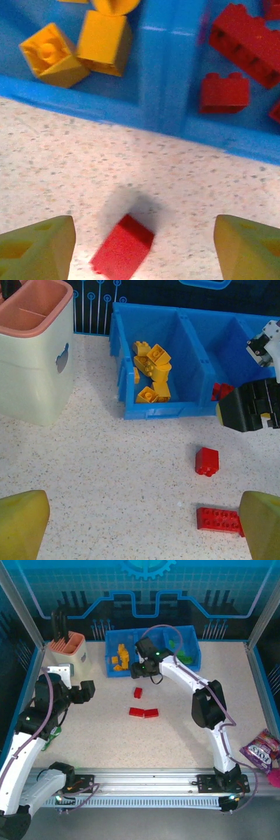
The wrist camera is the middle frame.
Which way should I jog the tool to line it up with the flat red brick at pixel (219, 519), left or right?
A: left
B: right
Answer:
B
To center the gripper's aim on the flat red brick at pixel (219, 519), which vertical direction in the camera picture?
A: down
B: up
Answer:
A
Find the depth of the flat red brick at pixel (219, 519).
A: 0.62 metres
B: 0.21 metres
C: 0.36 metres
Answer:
C
